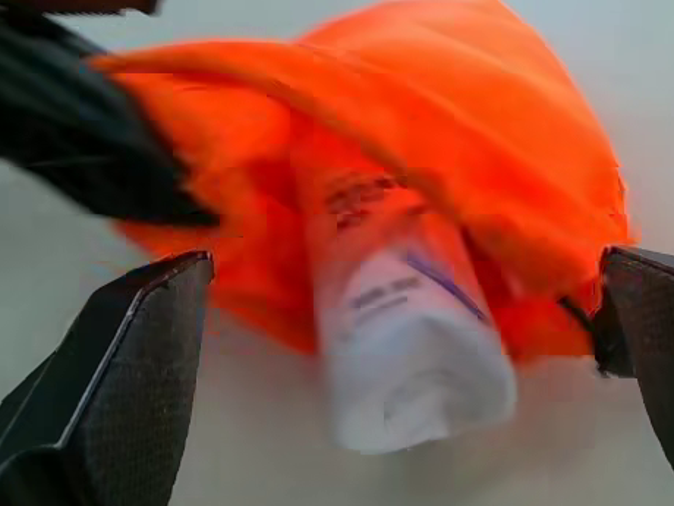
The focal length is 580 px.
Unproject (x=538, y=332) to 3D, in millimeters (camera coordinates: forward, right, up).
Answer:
(126, 44, -17)

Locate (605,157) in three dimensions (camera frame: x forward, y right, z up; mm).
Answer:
(146, 69, 25)

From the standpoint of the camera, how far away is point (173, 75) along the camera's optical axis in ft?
0.42

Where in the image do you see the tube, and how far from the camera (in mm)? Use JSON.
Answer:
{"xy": [396, 333], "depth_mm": 109}

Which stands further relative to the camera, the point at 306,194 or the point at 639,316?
the point at 306,194

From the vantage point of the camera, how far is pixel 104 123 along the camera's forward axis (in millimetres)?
120

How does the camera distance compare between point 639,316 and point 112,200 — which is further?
point 112,200

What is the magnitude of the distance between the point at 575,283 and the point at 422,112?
0.04 meters

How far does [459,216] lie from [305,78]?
41mm

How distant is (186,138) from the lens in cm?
12.4

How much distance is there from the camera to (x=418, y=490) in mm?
127

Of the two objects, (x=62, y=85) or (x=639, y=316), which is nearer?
(x=639, y=316)

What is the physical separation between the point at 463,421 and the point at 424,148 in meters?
0.05

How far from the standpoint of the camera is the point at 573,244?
0.354 ft

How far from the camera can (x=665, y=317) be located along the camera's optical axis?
80 millimetres

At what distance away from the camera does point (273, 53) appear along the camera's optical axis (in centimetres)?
12.4

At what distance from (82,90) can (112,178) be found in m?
0.02

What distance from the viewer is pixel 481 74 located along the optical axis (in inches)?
5.63
